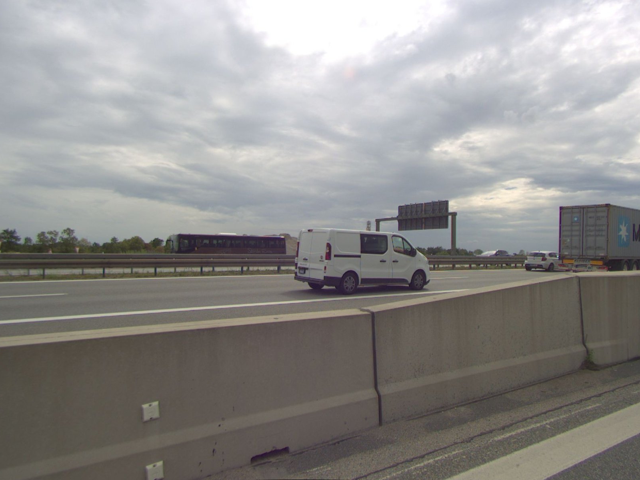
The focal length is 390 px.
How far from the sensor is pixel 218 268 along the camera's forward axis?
68.5 feet

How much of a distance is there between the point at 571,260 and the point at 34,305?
24.1 metres

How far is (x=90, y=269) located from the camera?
18.4 meters

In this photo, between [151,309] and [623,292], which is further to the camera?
[151,309]

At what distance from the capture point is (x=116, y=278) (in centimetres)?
1399

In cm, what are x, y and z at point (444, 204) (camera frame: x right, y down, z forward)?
(1876, -522, 6047)

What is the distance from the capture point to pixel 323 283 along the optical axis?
11.4 meters

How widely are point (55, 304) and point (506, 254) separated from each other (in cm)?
3131

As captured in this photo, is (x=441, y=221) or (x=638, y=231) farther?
(x=441, y=221)

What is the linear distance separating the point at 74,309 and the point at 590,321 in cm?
903

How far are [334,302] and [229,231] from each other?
3448cm

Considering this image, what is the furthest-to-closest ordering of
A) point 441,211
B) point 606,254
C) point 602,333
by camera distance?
1. point 441,211
2. point 606,254
3. point 602,333

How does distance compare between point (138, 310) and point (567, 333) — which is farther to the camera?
point (138, 310)

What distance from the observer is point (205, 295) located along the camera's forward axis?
10380mm

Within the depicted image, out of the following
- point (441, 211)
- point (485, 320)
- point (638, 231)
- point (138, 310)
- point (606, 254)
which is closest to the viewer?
point (485, 320)

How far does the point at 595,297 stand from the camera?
5.42 meters

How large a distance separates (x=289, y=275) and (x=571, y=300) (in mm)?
6803

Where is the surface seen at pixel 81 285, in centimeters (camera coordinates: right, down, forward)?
(-721, 133, 1162)

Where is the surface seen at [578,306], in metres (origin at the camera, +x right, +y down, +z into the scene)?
(3.35, 0.83, 5.23)

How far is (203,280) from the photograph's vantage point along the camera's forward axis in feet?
46.0

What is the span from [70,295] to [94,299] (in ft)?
3.61

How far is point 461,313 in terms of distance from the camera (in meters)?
4.00

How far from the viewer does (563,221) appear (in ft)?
73.7
